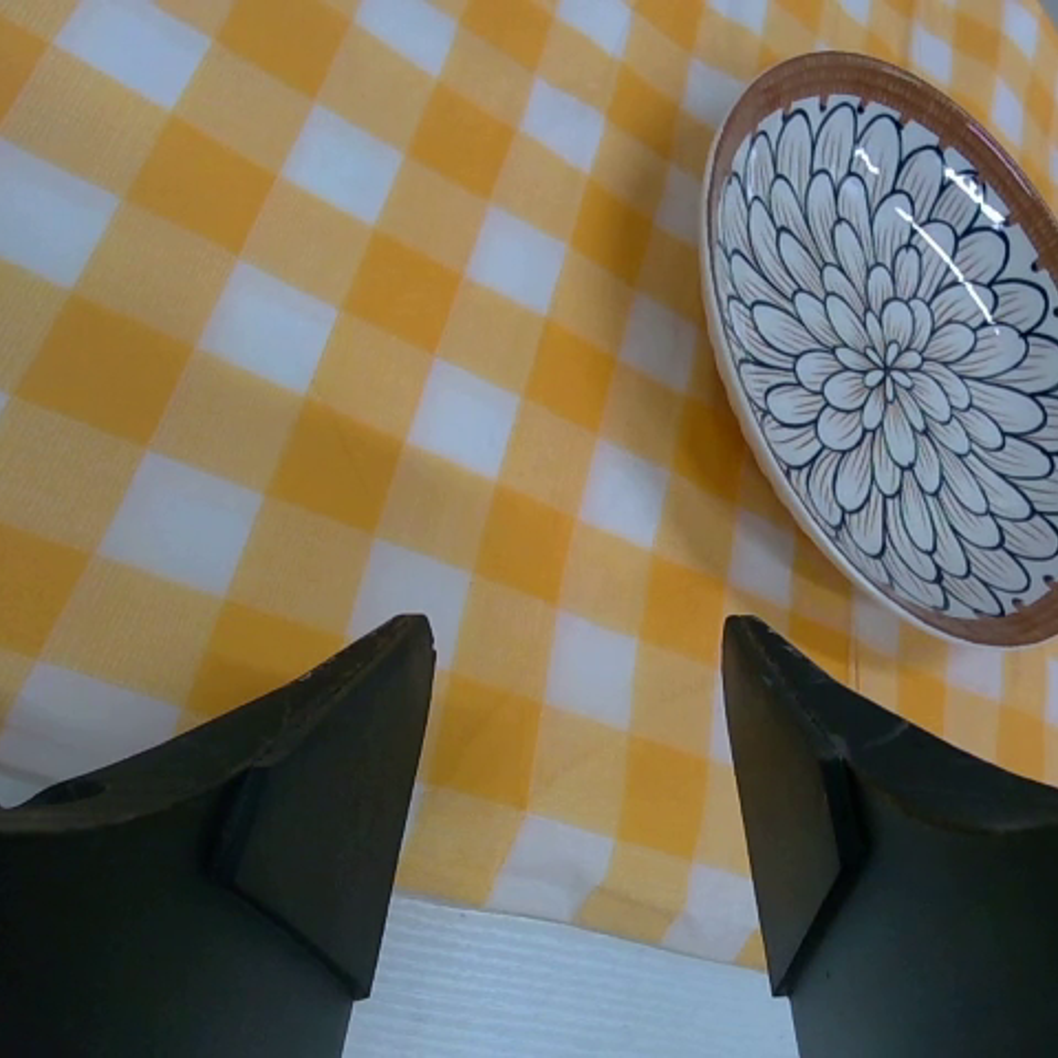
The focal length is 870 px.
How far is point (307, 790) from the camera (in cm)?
8.8
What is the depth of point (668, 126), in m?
0.282
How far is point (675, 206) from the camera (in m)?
0.274
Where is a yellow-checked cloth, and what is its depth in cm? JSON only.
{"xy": [311, 329], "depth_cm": 20.3}
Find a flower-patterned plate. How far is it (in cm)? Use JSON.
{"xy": [909, 329], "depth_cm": 31.7}
